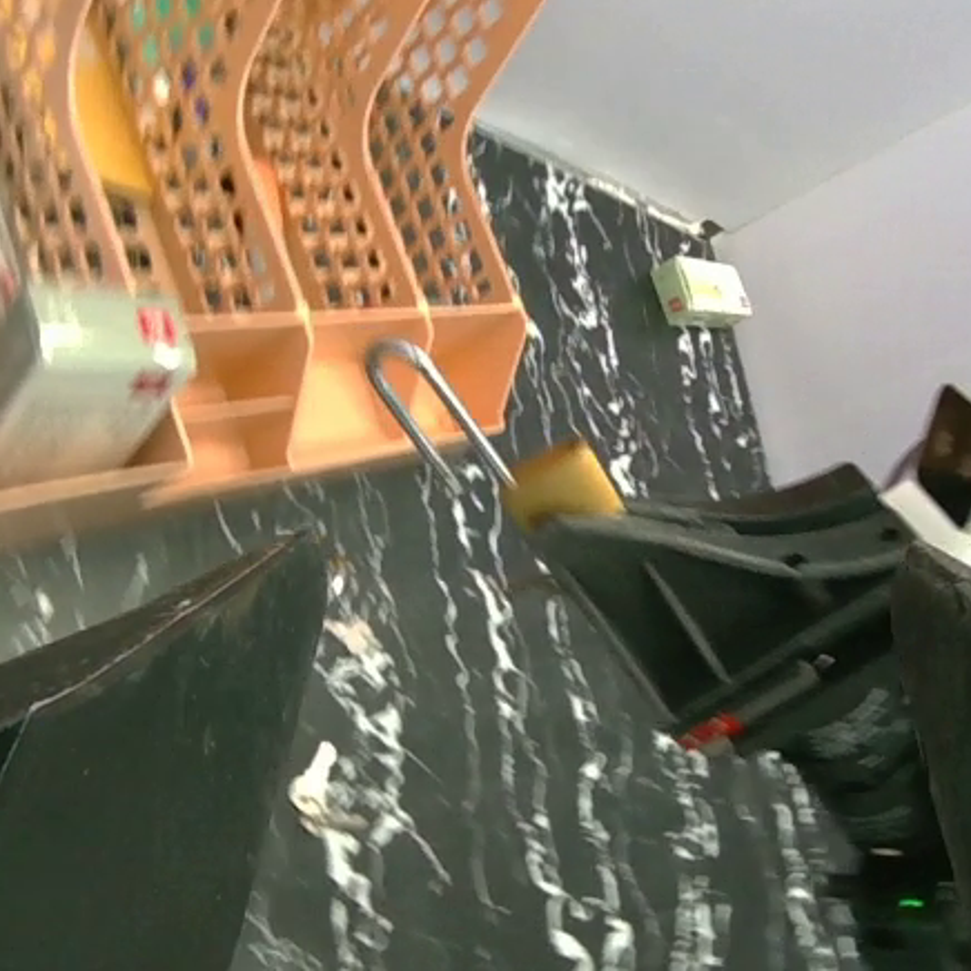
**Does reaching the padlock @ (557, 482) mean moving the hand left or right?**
left

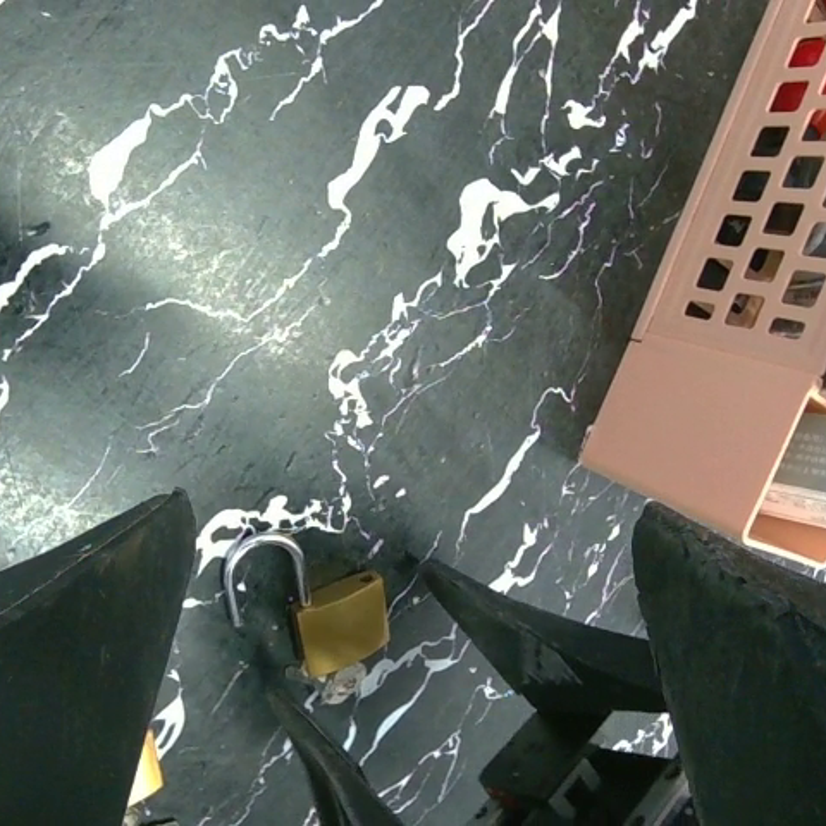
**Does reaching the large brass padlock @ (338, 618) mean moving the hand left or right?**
left

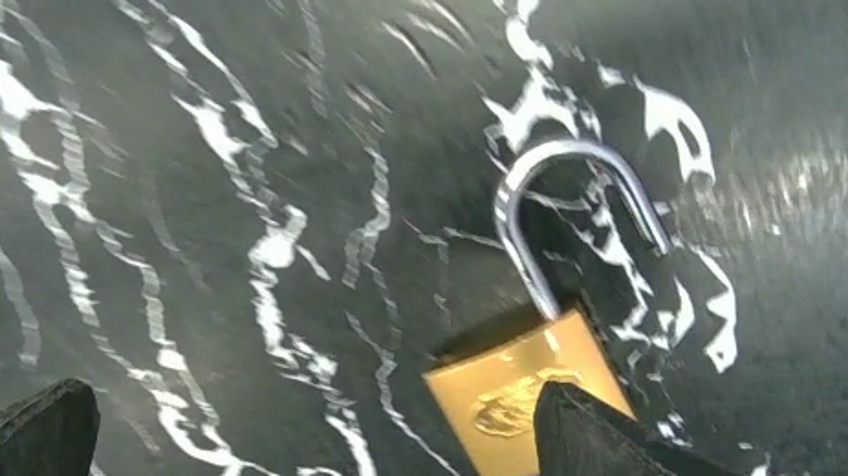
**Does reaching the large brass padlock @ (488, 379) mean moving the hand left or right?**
right

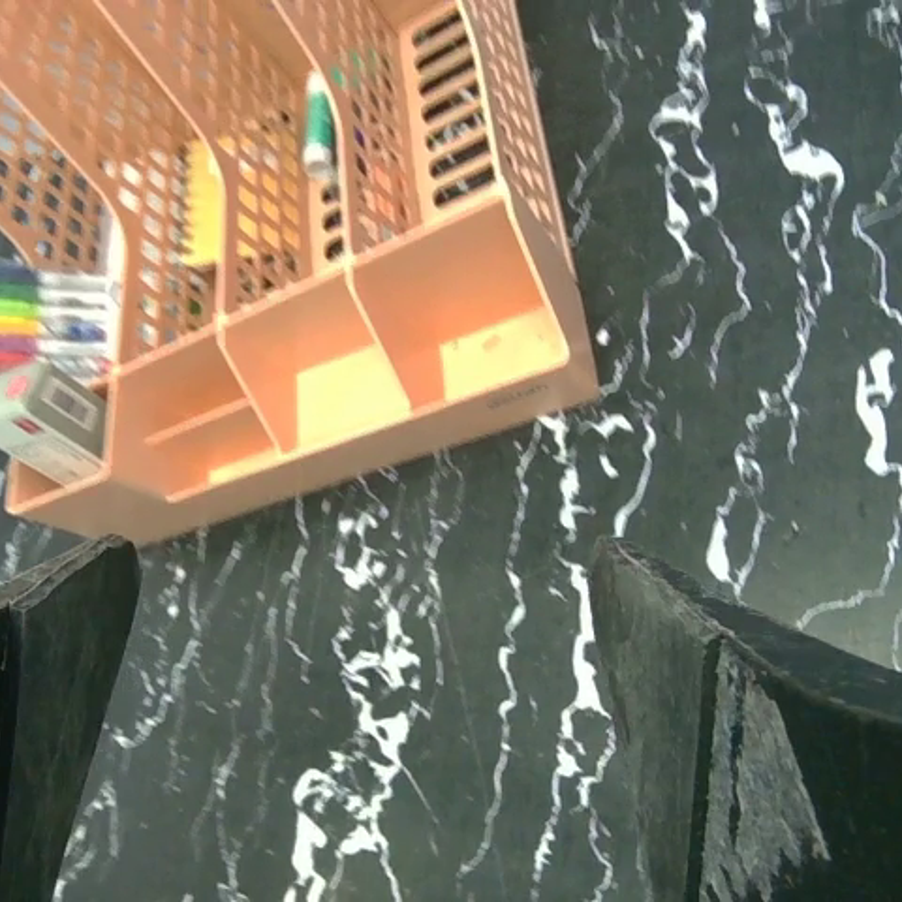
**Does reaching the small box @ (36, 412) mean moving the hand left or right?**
left

